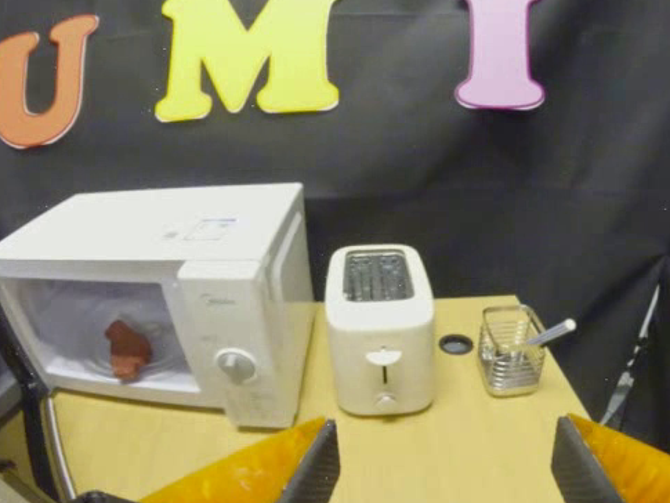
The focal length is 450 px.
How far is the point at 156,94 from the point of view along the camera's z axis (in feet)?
2.575

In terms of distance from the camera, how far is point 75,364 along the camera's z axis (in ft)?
1.874

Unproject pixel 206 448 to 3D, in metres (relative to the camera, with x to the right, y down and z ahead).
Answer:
(-0.173, 0.272, 0.489)

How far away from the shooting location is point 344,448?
485mm

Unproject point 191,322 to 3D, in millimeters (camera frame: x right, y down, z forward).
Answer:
(-149, 80, 431)

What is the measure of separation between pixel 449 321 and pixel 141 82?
0.792 meters

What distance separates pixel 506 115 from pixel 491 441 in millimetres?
648

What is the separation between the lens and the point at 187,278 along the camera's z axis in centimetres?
40.8

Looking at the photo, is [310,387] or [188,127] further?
[188,127]

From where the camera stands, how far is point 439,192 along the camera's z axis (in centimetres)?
82.6

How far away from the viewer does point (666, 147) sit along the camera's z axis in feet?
2.373

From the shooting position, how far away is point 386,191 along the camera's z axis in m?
0.833

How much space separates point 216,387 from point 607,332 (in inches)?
37.11

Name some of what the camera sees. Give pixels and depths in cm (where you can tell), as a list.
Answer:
- white toaster (379,328): 47.6 cm
- white microwave oven (165,300)
- wire mesh caddy (510,350)

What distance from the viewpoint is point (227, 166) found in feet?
2.758

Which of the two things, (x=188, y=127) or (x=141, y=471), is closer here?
(x=141, y=471)

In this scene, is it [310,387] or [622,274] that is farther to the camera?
[622,274]

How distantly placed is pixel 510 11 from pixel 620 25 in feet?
0.814
